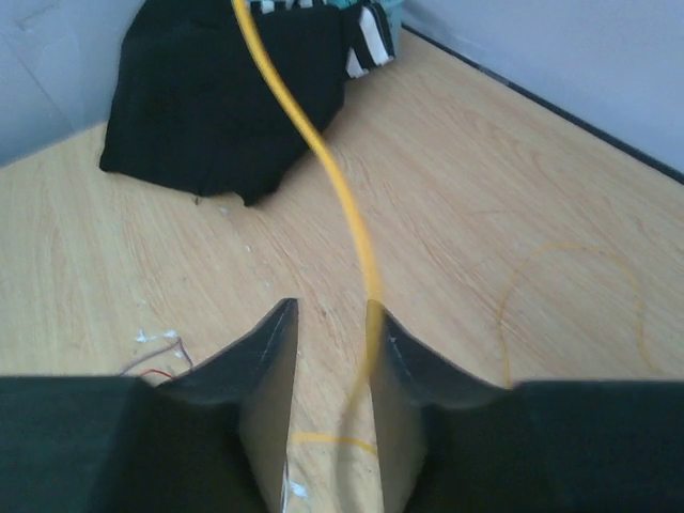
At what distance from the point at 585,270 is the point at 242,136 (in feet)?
1.260

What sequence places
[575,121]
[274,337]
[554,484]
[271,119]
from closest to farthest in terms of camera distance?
[554,484] < [274,337] < [271,119] < [575,121]

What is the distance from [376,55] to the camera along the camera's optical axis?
54.6cm

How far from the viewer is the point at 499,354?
341 millimetres

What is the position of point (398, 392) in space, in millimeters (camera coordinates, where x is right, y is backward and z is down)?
(9, -72, 23)

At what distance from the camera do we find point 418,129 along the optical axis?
1.682 ft

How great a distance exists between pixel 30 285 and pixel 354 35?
472mm

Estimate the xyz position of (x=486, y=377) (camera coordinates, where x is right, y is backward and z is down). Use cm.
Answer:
(11.3, -33.2, 9.4)

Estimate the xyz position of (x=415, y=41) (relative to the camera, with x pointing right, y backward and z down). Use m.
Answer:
(0.107, -0.632, -0.330)

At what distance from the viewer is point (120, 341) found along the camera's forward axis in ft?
1.286

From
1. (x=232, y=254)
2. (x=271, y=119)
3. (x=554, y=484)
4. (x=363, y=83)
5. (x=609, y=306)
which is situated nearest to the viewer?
(x=554, y=484)

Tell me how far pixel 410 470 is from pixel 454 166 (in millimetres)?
443

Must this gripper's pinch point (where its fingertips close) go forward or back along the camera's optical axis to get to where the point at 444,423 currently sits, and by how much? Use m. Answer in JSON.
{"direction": "back", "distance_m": 0.103}

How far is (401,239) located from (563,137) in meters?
0.233

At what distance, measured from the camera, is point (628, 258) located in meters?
0.376

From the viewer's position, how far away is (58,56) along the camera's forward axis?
58.5 cm

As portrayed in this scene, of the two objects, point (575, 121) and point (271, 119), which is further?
point (575, 121)

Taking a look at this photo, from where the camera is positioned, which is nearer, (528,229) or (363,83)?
(528,229)

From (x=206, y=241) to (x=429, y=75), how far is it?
1.229 ft

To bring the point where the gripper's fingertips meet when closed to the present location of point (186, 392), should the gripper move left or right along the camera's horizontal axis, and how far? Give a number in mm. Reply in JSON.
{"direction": "left", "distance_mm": 20}

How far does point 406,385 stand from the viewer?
0.246 ft

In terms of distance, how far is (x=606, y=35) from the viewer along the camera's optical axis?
0.441m

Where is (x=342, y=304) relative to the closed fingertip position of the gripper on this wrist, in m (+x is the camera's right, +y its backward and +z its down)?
(0.004, -0.238, 0.023)

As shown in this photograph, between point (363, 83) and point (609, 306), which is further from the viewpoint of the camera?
point (363, 83)

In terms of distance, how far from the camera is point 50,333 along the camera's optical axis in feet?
1.334

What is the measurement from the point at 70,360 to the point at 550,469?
0.454 metres

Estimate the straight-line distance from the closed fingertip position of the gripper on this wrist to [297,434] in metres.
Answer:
0.214
